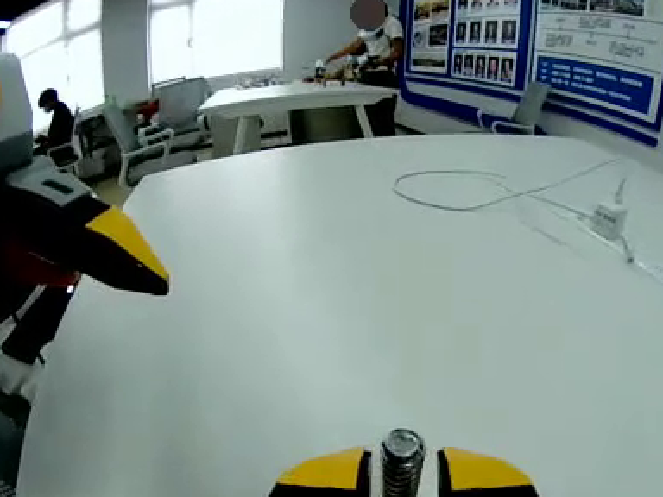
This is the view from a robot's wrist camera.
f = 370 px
The vector from the spring at (399, 468) to the point at (534, 116) has a length of 2.65m.
Subtracting the depth of the spring at (399, 468) from that of the point at (227, 140) gives 2.56m.
Measured in 3D, the distance from the point at (313, 99) to the point at (227, 140) is 0.95m.
Between the point at (194, 442) and the point at (430, 19), the lens is nearest to the point at (194, 442).
The point at (534, 116) has a depth from the camera of 2.14m.
Checking the point at (313, 99) against the point at (342, 109), the farther from the camera turns out to be the point at (342, 109).
The distance between the camera and the point at (629, 57) comes out to 1.43m.
